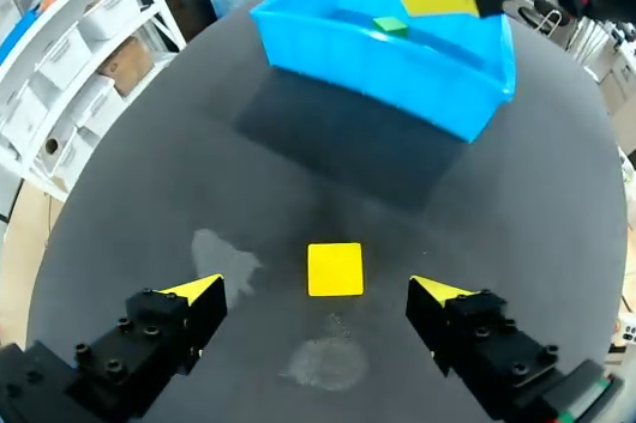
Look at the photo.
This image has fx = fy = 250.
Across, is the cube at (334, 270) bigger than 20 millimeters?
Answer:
Yes.
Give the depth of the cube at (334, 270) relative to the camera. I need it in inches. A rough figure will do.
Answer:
~5 inches.
